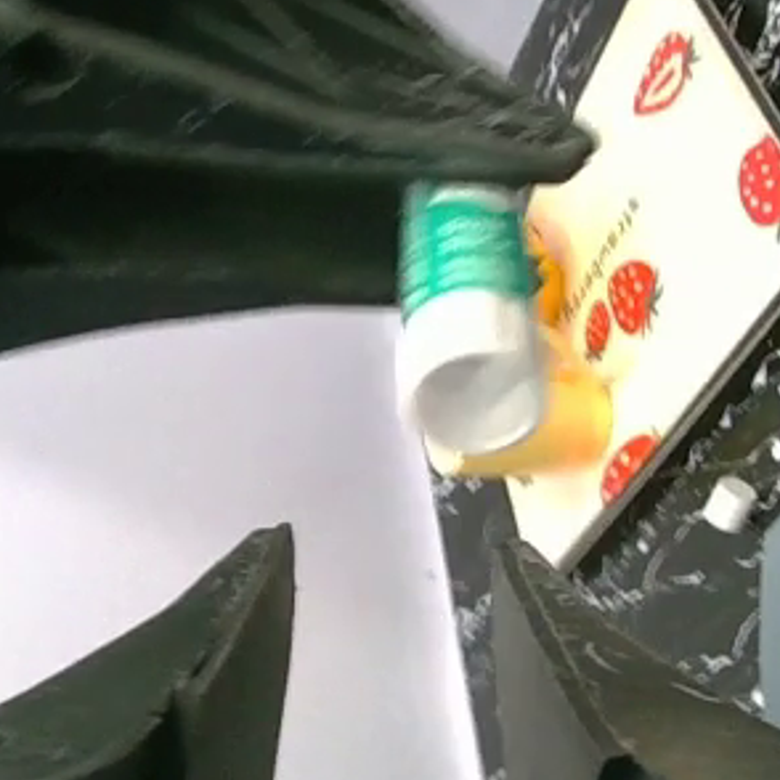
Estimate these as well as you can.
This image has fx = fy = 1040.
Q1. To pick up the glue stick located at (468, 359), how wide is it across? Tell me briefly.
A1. About 0.018m, judging by the image.

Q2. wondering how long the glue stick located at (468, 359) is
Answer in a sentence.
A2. That's around 0.041m.

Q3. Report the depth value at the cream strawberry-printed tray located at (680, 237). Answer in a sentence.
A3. I'd say 0.606m.

